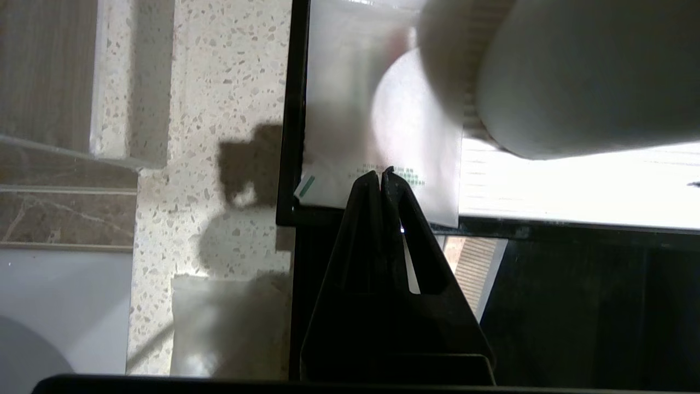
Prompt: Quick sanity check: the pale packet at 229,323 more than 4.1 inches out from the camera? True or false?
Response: true

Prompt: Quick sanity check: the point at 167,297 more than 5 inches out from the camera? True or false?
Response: true

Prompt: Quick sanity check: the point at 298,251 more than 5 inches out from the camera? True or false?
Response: true

